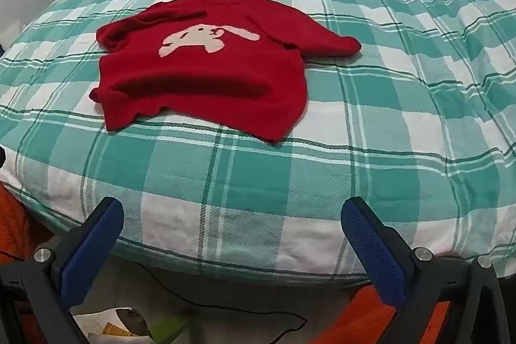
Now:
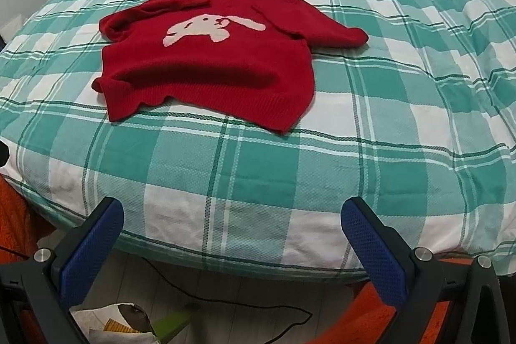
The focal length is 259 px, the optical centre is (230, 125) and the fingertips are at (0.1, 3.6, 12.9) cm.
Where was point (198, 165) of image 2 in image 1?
[193, 174]
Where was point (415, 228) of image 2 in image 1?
[407, 233]
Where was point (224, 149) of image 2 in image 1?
[219, 158]
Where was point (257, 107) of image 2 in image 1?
[251, 117]
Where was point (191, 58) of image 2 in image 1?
[186, 68]
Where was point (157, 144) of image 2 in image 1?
[154, 153]
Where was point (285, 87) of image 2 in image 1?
[278, 96]
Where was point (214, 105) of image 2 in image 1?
[209, 115]
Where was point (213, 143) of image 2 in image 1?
[208, 152]
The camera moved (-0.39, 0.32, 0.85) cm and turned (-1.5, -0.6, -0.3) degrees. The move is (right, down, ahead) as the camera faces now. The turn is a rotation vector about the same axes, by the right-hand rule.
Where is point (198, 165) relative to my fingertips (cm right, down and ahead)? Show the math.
Match in image 1: (193, 174)
Lens distortion: small
Without the rotation = (193, 174) rotated by (1.5, 0.6, 0.3) degrees = (196, 167)
Shift in x = 196 - 198 = -2 px, too small to triangulate
Estimated depth ≈ 29.2 cm
Right of the camera ≈ -3.7 cm
Down from the camera ≈ 4.7 cm
Offset = (right, down, depth) - fingertips = (-3.7, 4.7, 29.2) - (0.1, 3.6, 12.9) = (-3.8, 1.1, 16.3) cm
Between the fingers? no
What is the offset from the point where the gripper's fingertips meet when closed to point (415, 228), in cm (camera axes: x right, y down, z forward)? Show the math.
Match in image 1: (407, 233)
Lens distortion: too large to triangulate
Estimated depth ≈ 23.4 cm
Right of the camera ≈ 22.2 cm
Down from the camera ≈ 12.4 cm
Offset = (right, down, depth) - fingertips = (22.2, 12.4, 23.4) - (0.1, 3.6, 12.9) = (22.1, 8.8, 10.5) cm
Between the fingers? no
